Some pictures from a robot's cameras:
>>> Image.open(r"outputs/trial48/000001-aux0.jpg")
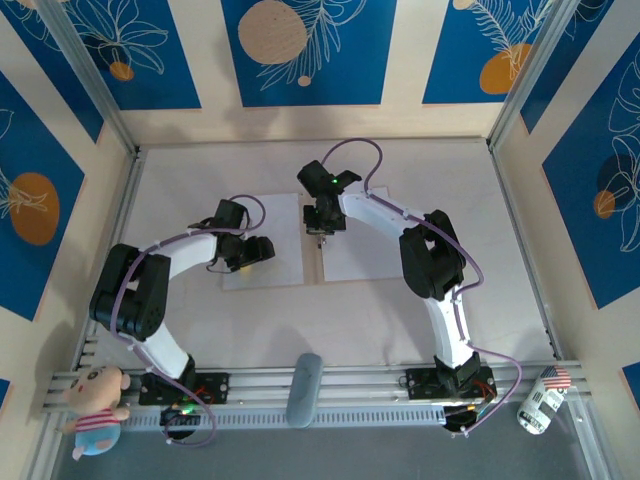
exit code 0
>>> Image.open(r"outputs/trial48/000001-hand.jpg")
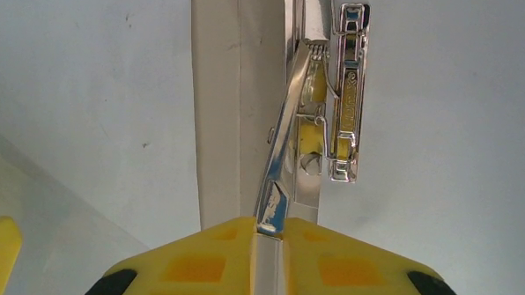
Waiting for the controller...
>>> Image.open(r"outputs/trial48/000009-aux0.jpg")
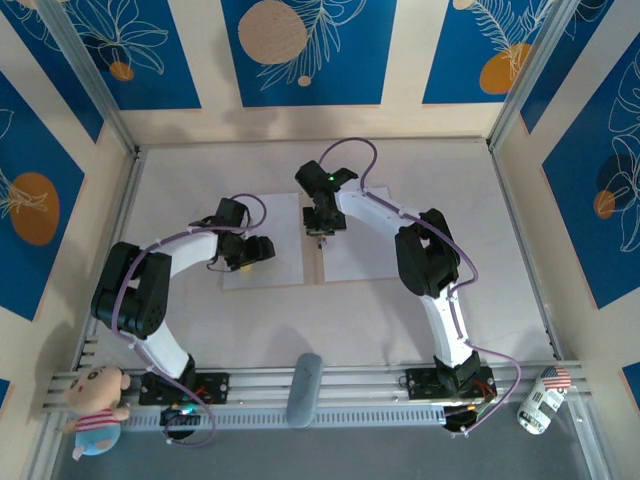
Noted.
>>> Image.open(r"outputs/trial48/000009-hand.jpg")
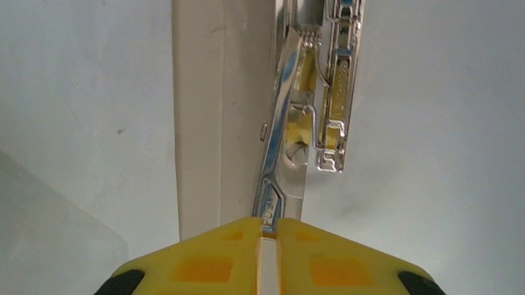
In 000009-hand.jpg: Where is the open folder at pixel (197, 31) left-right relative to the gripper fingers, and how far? Left 2.8 centimeters
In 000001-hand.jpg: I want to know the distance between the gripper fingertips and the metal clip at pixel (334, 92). 6.3 centimeters
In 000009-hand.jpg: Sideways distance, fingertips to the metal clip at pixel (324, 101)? Right 2.1 centimeters
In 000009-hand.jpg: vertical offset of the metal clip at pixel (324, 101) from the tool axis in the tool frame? Up 1.6 centimeters
